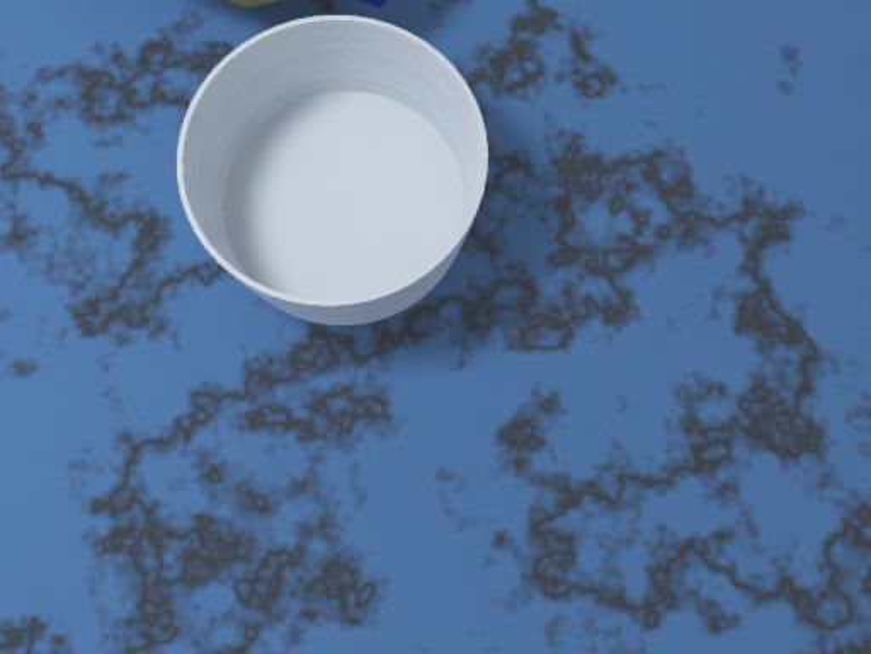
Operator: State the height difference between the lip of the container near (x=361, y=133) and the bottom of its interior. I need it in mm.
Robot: approx. 43 mm
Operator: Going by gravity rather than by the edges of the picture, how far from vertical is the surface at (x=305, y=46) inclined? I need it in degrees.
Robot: approx. 6 degrees
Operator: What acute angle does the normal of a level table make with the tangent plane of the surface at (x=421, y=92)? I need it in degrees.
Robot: approx. 8 degrees
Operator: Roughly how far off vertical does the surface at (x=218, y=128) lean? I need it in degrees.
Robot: approx. 7 degrees
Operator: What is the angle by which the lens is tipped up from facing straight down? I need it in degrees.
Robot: approx. 14 degrees
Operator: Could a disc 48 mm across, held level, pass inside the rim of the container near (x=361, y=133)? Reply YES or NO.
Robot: YES
